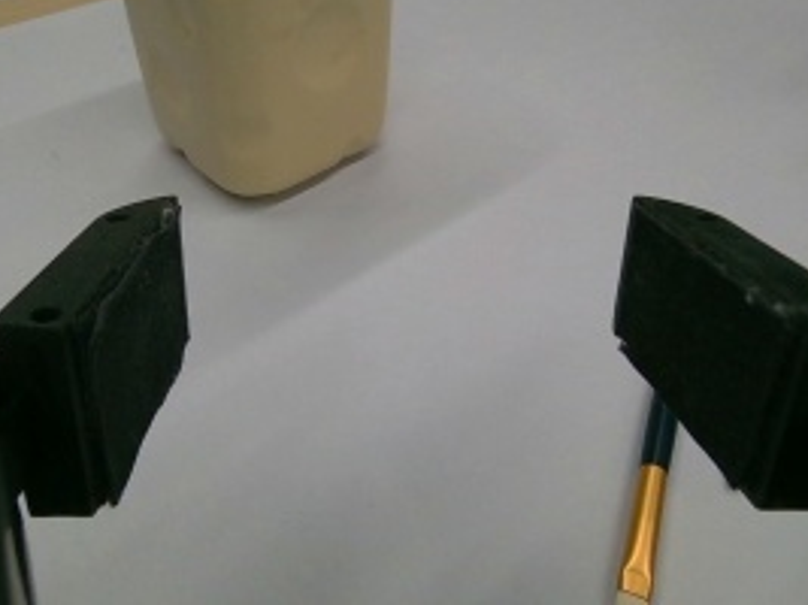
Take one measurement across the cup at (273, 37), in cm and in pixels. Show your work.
Real size ≈ 10.0 cm
Edge pixels: (134, 37), (388, 37)
Size in the image = 388 - 134 = 254 px
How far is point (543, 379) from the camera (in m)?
0.21
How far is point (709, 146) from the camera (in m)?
0.30
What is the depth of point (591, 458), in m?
0.19
